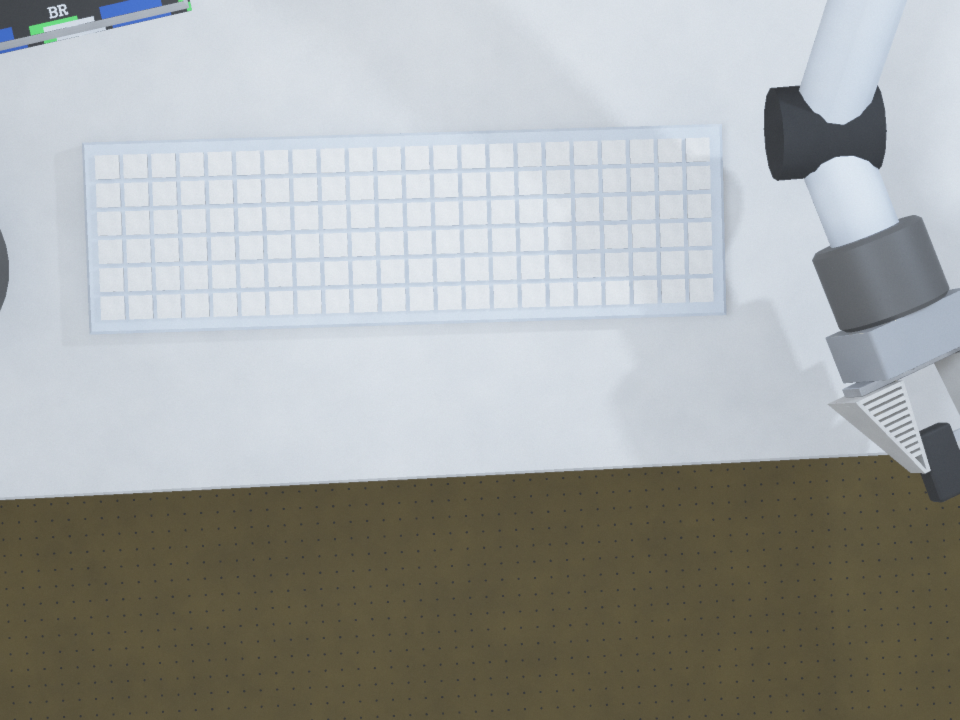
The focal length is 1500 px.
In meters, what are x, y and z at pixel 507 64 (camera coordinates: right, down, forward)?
(0.019, -0.203, 1.029)

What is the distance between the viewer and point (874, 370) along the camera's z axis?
914 mm

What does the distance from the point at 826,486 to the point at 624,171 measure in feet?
3.104

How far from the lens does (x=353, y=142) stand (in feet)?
3.334

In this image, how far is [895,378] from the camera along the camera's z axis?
925 millimetres

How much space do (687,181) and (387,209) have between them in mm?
204

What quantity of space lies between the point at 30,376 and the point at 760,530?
1.072 metres

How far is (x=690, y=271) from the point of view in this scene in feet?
3.343

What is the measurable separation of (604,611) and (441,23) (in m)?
1.008

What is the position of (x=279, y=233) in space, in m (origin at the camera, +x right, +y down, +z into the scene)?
(-0.136, -0.086, 1.018)

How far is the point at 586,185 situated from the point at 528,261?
6.5 cm

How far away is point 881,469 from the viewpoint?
1856 mm

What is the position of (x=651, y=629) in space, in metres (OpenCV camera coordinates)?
(0.212, 0.334, 1.860)

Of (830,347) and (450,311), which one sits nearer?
(830,347)

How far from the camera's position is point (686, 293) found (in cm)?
102.2

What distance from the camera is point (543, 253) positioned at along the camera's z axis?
102.0cm

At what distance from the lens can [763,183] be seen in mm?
1034

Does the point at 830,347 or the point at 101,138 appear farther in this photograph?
the point at 101,138

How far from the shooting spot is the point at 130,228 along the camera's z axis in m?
1.013

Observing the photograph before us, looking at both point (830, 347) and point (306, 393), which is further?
point (306, 393)

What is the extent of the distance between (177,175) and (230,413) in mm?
166
